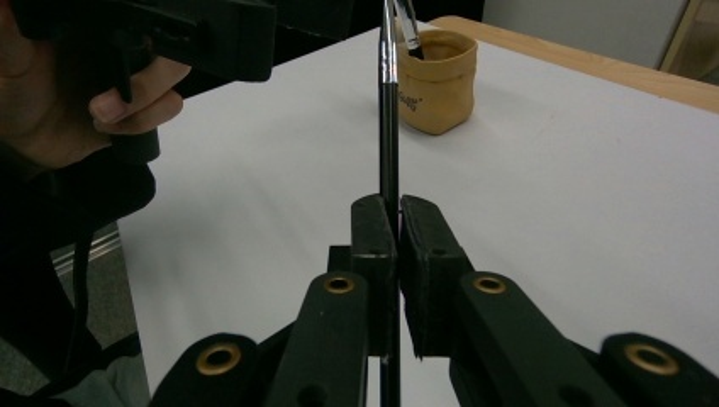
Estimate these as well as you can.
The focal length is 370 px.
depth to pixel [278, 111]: 18 inches
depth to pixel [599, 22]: 49 inches
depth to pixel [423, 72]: 13 inches
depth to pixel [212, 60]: 4 inches
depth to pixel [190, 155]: 16 inches
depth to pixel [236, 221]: 13 inches
